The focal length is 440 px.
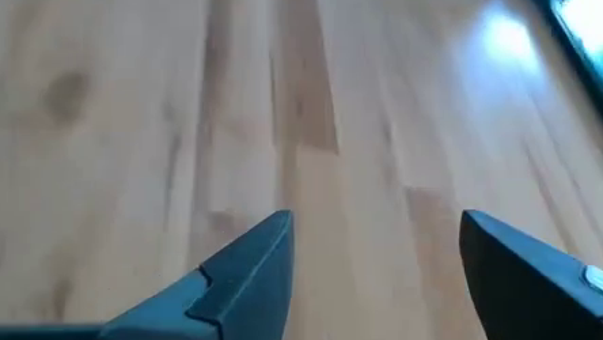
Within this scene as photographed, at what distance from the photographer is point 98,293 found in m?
0.192

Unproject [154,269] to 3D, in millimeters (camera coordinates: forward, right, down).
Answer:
(205, -65, 44)

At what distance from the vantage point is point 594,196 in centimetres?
36.2

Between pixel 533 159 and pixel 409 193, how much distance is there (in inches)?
5.87

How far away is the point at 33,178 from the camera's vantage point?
20.9cm

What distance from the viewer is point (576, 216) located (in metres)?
0.338

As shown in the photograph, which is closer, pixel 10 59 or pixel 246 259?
pixel 246 259

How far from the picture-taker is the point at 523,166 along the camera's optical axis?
350 millimetres

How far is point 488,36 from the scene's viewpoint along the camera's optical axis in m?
0.453

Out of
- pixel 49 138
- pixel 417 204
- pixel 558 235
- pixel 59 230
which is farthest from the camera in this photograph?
pixel 558 235

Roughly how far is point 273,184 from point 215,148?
0.125 ft

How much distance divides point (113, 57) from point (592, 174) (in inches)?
15.79

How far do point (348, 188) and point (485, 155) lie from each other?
0.138 metres

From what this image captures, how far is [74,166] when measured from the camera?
218 millimetres

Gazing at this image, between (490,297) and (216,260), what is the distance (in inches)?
2.16

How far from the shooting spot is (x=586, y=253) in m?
0.318

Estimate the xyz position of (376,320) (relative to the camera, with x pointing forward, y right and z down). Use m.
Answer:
(0.229, 0.040, 0.078)

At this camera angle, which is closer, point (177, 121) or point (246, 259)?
point (246, 259)

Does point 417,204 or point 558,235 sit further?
point 558,235

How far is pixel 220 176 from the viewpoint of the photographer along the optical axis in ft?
0.799

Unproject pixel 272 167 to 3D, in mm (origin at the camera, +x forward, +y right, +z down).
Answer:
(259, -16, -1)

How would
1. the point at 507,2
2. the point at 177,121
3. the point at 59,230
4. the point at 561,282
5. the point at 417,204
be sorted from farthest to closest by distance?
the point at 507,2 → the point at 417,204 → the point at 177,121 → the point at 59,230 → the point at 561,282

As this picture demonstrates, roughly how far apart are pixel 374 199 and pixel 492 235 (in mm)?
187
